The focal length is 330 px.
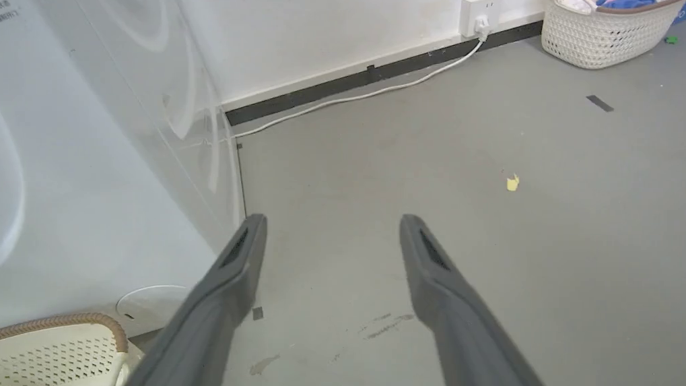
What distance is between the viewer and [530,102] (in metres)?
0.777

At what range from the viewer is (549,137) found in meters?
0.696

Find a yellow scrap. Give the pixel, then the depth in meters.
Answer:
(512, 182), 0.630 meters

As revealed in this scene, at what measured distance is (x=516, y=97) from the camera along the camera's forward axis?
0.798 m

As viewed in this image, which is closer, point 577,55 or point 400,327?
point 400,327

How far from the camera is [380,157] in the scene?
2.363 ft

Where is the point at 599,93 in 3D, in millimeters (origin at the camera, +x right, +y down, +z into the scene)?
(580, -226, 768)

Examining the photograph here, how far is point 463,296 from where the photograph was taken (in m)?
0.080

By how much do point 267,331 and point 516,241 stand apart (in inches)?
16.67

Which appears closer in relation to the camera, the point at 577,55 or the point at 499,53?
the point at 577,55

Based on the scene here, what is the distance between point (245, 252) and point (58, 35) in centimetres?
22.8

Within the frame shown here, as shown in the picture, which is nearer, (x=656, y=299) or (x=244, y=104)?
(x=656, y=299)

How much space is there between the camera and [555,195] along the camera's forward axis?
1.957 feet

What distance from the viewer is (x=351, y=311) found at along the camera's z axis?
0.500 m

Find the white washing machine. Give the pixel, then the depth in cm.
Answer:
[64,135], 24.2 cm

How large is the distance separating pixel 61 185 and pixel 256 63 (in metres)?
0.599

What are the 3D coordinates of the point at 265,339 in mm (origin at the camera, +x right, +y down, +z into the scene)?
(-117, 222, 483)

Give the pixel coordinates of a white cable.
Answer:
[367, 93]

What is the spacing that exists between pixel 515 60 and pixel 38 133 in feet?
3.298

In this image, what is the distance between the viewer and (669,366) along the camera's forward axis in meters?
0.397
